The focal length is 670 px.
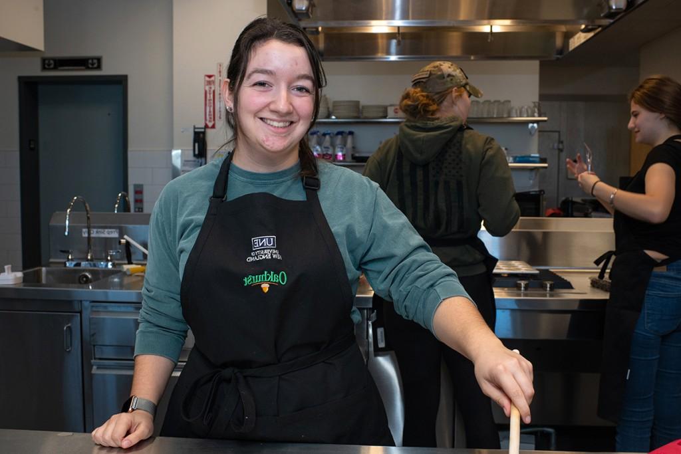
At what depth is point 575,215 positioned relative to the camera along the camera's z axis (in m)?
6.91

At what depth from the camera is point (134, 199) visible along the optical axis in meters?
6.23

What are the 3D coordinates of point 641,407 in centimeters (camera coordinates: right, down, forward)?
(114, 68, 255)

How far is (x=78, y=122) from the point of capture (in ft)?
21.4

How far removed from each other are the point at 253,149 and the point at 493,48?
2.24 meters

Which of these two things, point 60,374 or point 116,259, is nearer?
point 60,374

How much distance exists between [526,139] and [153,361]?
5.82m

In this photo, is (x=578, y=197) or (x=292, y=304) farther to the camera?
(x=578, y=197)

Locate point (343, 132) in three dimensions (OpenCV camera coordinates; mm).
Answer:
(29, -900, 6422)

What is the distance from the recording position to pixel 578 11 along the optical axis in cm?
263

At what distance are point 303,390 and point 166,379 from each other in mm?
297

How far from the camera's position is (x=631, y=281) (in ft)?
8.35

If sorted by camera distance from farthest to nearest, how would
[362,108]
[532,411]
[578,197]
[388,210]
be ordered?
[578,197], [362,108], [532,411], [388,210]

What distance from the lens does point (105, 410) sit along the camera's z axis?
9.25 ft

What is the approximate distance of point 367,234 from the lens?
136 centimetres

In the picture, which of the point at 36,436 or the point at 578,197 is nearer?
the point at 36,436

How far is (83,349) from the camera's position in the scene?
2.81 metres

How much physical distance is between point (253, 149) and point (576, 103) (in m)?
9.71

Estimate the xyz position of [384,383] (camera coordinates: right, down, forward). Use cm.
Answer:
(18, 64, 275)

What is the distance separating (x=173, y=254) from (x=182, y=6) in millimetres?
4895

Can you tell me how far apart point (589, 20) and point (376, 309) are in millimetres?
1419

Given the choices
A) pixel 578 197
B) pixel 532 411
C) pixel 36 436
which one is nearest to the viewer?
pixel 36 436

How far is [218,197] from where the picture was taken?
1.36m
